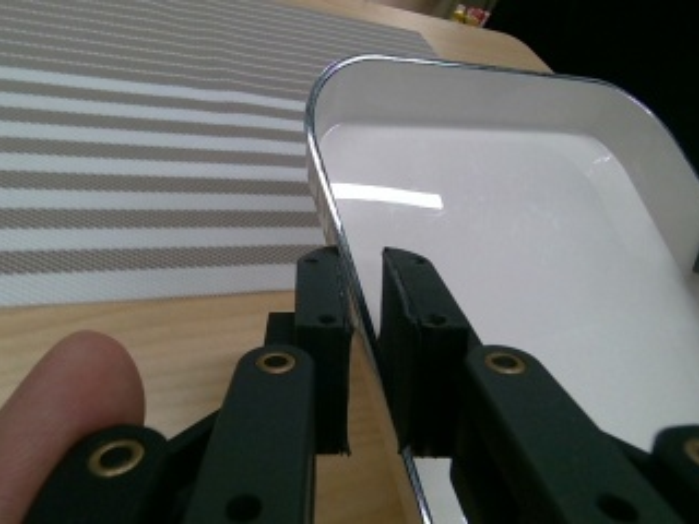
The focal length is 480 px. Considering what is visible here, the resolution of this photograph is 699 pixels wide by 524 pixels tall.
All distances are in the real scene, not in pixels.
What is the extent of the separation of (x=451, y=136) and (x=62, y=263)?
160mm

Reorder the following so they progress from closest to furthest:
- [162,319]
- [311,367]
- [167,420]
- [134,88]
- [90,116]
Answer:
[311,367], [167,420], [162,319], [90,116], [134,88]

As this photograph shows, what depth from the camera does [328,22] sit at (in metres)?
0.41

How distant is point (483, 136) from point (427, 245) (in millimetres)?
65

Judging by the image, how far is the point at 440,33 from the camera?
0.49 meters

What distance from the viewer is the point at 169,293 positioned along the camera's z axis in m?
0.19

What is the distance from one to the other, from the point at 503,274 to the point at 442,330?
97 millimetres

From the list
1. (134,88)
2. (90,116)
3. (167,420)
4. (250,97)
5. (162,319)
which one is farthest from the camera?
(250,97)

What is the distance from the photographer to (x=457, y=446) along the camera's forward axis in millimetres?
77

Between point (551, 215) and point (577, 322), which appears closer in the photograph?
point (577, 322)

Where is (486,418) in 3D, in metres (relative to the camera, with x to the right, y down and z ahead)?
(0.018, 0.021, 0.064)

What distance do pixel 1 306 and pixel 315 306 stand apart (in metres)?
0.14

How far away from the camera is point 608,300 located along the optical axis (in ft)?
0.56

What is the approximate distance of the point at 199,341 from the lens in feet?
0.59

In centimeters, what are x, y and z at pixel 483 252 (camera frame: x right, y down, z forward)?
(4.6, -0.3, 16.7)

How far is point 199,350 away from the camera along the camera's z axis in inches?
6.96

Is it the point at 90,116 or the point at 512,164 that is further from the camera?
the point at 90,116

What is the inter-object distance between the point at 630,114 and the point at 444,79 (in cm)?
8.0

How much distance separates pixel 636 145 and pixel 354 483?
170 mm

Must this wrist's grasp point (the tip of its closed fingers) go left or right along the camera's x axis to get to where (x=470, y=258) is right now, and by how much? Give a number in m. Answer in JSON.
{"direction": "right", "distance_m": 0.039}

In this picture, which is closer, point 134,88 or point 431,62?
point 431,62

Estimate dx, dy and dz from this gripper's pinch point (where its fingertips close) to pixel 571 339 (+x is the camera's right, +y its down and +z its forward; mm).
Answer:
(68, 17, 40)

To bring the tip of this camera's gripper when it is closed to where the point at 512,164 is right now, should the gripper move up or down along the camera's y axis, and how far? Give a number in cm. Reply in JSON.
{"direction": "up", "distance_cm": 4.6}

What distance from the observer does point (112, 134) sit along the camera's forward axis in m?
0.23

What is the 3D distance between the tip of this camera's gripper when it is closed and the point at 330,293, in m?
0.03

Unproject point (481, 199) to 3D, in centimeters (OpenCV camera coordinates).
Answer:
(4.8, -2.3, 17.9)

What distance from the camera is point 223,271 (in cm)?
20.3
